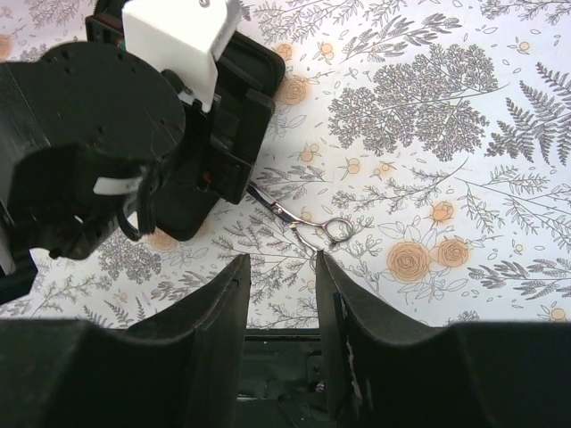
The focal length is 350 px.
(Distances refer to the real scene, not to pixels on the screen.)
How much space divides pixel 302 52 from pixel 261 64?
1.75 inches

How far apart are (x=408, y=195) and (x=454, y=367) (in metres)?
0.316

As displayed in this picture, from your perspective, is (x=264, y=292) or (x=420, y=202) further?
(x=264, y=292)

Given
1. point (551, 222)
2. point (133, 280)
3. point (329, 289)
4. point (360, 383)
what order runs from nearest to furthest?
point (360, 383)
point (329, 289)
point (551, 222)
point (133, 280)

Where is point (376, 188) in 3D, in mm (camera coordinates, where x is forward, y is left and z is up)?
(338, -88, 28)

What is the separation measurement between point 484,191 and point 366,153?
112 mm

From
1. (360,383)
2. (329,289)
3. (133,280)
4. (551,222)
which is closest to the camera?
(360,383)

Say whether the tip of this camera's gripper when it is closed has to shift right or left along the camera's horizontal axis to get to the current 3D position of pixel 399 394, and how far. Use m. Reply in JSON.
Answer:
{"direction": "right", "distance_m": 0.018}

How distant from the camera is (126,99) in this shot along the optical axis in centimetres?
14.1

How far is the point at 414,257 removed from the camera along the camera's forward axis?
334mm

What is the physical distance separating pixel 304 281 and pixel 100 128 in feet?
0.861

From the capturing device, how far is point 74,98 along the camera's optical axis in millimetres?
128

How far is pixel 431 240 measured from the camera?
0.330m

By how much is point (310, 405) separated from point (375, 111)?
11.93 inches

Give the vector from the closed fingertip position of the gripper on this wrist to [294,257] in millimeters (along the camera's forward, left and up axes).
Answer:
(209, -11, -21)

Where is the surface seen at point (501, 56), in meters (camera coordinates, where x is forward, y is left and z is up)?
(0.310, -0.193, 0.144)

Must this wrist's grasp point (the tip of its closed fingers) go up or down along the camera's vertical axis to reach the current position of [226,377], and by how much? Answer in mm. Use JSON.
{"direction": "down", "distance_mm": 22}

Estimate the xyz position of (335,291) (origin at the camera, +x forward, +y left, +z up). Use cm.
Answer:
(10.1, -1.4, -2.1)

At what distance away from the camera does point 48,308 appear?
42.5 centimetres

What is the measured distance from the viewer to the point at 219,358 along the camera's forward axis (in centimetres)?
8.1

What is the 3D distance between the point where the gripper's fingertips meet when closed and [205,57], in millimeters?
126

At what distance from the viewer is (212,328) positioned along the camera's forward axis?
7.6 cm

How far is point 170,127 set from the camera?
150 mm

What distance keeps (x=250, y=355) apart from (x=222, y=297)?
0.308 metres

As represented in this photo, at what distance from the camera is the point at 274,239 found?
36.2cm

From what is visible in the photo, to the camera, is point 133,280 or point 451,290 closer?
point 451,290

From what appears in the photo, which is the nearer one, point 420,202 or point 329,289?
point 329,289
